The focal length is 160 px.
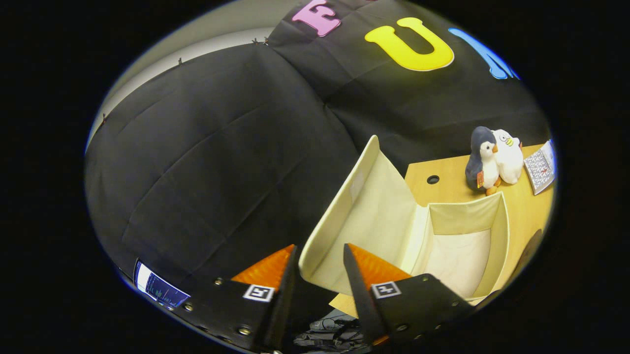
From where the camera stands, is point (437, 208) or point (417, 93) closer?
point (437, 208)

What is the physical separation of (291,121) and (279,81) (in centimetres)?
26.7

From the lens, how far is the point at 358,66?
1.700ft

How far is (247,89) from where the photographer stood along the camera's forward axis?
533 millimetres

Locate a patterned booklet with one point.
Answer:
[541, 169]

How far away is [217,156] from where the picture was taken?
47.7 cm

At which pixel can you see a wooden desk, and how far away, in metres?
(448, 175), 0.493 metres

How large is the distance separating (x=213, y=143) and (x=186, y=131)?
126 mm

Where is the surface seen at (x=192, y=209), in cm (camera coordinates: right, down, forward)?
(-42.2, 10.1, 40.8)

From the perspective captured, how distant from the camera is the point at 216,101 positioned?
45.6 centimetres

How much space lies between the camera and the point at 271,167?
1.990 ft

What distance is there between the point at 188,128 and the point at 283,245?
63.7 cm

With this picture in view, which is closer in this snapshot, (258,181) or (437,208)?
(437,208)

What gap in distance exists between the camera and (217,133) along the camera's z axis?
1.557ft

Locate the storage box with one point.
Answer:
(496, 230)

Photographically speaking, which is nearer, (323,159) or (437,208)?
(437,208)

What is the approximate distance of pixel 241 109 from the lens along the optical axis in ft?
1.730

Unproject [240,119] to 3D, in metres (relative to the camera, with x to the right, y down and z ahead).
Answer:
(-0.304, -0.285, 0.529)

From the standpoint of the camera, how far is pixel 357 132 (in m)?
0.842

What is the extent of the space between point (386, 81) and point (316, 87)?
1.298 ft
